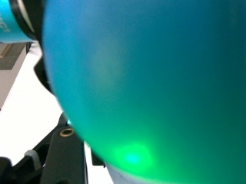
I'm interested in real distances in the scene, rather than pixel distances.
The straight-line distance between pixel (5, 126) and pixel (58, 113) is 8.0 centimetres.
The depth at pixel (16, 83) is 32.3 centimetres.
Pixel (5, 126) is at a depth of 27.0 centimetres.
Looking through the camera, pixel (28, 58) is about 36.2 centimetres away.
